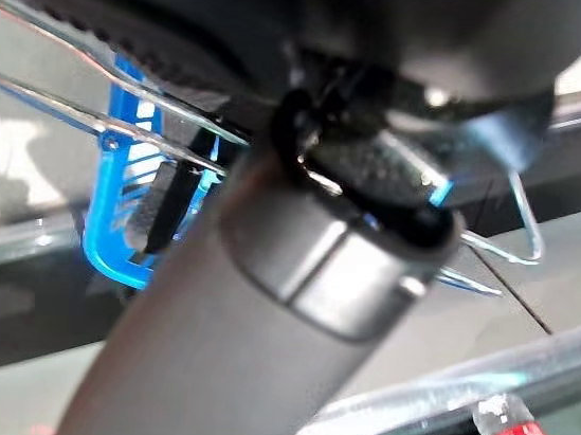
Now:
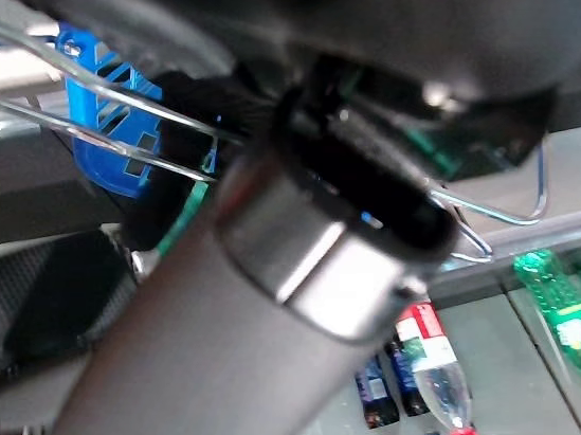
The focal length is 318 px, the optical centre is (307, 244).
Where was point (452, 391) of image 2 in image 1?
out of view
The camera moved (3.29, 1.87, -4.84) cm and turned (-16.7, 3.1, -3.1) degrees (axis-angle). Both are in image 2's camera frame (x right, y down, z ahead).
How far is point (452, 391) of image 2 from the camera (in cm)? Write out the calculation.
Same point in image 1: out of view, so can't triangulate
Depth ≈ 39.3 cm
